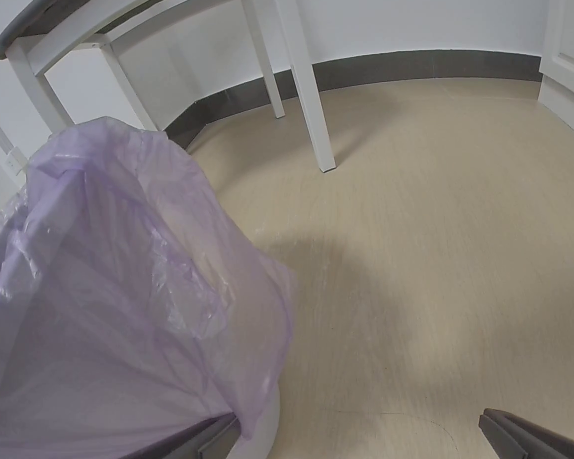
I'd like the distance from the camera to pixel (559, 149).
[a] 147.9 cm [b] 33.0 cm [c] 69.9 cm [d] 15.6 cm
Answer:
[b]
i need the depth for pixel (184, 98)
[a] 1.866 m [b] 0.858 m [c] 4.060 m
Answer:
[b]
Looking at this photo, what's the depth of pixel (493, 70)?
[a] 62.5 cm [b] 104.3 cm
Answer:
[a]
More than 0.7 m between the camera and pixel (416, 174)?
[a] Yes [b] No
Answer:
[b]
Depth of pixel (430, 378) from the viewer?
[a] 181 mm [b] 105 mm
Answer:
[a]
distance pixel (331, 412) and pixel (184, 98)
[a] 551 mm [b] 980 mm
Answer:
[b]
